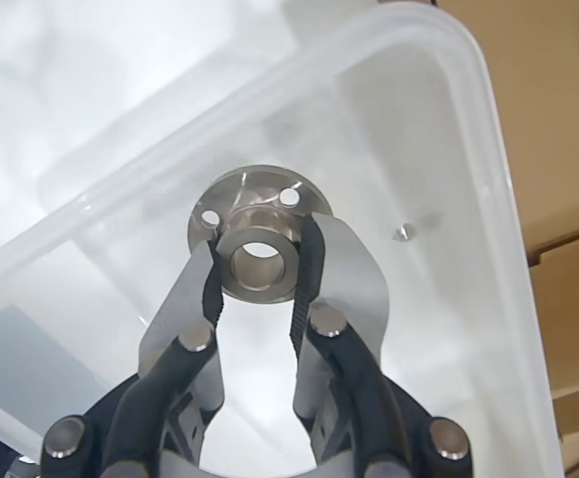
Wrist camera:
What's the range from the camera to the spot at (266, 411)? (in mm) Leave out the unit.

296

Looking at this photo, what's the depth of the spot at (80, 236)? (in mm) Leave out the unit.

207

Can you tell me whether the spot at (554, 225) or the spot at (53, 111) is closer to the camera?

spot at (53, 111)

What's the range from the camera to the spot at (561, 196)? (in mm) Leave out the unit.

199

